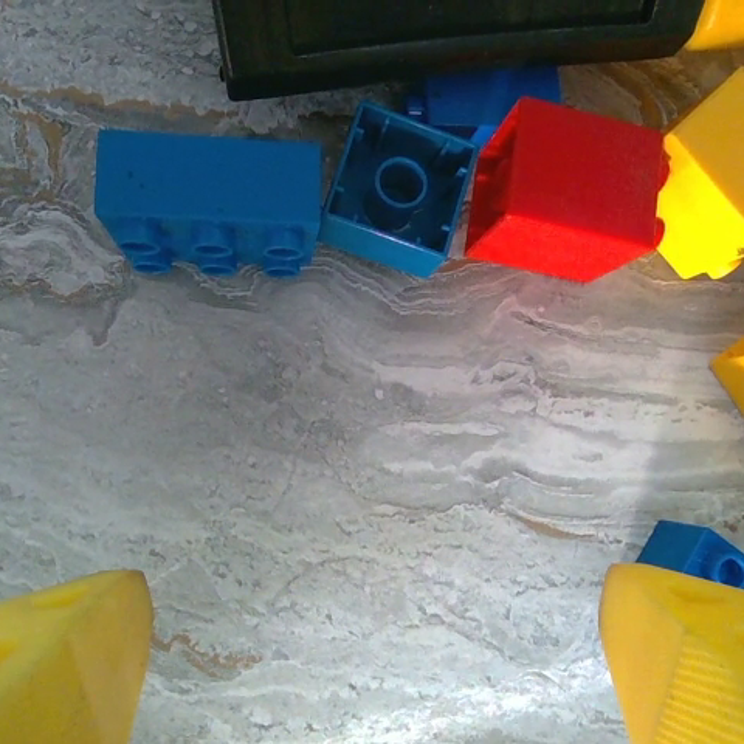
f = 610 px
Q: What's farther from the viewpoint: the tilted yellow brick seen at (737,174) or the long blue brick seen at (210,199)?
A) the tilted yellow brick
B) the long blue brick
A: A) the tilted yellow brick
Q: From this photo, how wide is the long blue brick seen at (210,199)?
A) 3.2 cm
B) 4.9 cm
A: A) 3.2 cm
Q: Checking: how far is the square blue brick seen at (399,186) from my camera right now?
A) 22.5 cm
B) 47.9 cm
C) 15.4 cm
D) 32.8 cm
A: C) 15.4 cm
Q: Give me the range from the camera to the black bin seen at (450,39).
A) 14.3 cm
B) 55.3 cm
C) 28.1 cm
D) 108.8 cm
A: A) 14.3 cm
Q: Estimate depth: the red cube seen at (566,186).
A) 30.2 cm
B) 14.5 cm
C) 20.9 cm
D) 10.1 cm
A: B) 14.5 cm
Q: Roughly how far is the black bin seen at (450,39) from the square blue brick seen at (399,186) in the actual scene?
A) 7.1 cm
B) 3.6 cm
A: B) 3.6 cm
